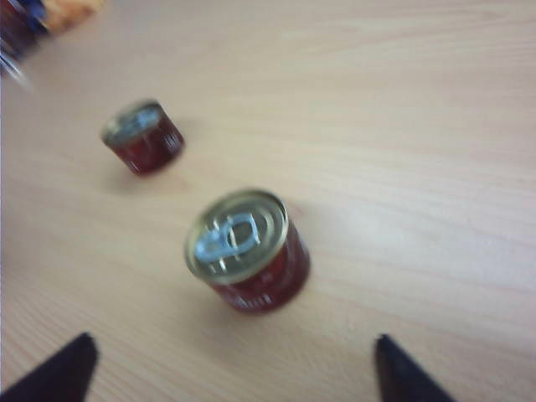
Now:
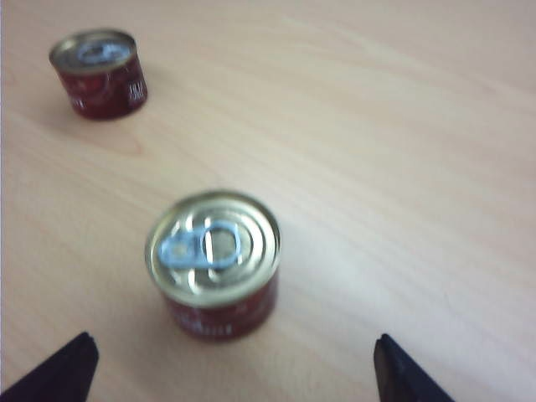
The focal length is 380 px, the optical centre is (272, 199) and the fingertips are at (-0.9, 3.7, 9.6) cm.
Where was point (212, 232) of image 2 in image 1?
[234, 226]
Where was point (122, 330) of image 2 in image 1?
[193, 322]
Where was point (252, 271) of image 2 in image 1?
[268, 246]
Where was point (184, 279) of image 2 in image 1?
[218, 268]
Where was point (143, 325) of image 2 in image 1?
[206, 314]
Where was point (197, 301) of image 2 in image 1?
[228, 281]
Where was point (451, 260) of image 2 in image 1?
[471, 186]
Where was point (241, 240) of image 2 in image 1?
[257, 226]
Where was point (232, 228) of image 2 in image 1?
[248, 218]
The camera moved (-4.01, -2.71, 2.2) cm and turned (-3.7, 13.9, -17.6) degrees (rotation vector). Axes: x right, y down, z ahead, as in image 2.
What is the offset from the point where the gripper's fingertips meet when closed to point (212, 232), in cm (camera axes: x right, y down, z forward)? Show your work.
Match in image 1: (234, 226)
Lens distortion: small
Corrected for the turn = (234, 226) rotated by (3.7, -13.9, 17.6) degrees = (135, 174)
Parallax in x = 135 - 212 = -77 px
Pixels from centre = 135 - 272 = -137 px
Depth = (focal length * move right - pixels from centre * move ahead) / parallax = (380 * (-4.01) - (-137) * 2.2) / (-77) = (-1523.8 - (-301.4)) / (-77) = -1222.4 / (-77) = 15.9 cm
Right of the camera = (x - centre x) * depth / focal length = (212 - 272) * 15.9 / 380 = -2.5 cm
Down from the camera = (y - centre y) * depth / focal length = (232 - 199) * 15.9 / 380 = 1.4 cm
From the fingertips = (right, down, depth) - fingertips = (-2.5, 1.4, 15.9) - (-0.9, 3.7, 9.6) = (-1.6, -2.3, 6.3) cm
Would closing now pinch that exact spot? no
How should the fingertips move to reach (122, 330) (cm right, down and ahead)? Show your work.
Match in image 1: (193, 322)
Lens distortion: small
Corrected for the turn = (193, 322) rotated by (3.7, -13.9, 17.6) degrees = (59, 260)
Parallax in y = 260 - 330 = -70 px
Pixels from centre = 260 - 199 = 61 px
Depth = (focal length * move down - pixels from centre * move ahead) / parallax = (380 * (-2.71) - 61 * 2.2) / (-70) = (-1029.8 - 134.2) / (-70) = -1164 / (-70) = 16.6 cm
Right of the camera = (x - centre x) * depth / focal length = (122 - 272) * 16.6 / 380 = -6.6 cm
Down from the camera = (y - centre y) * depth / focal length = (330 - 199) * 16.6 / 380 = 5.7 cm
From the fingertips = (right, down, depth) - fingertips = (-6.6, 5.7, 16.6) - (-0.9, 3.7, 9.6) = (-5.7, 2.0, 7.0) cm
Would closing now pinch that exact spot? no
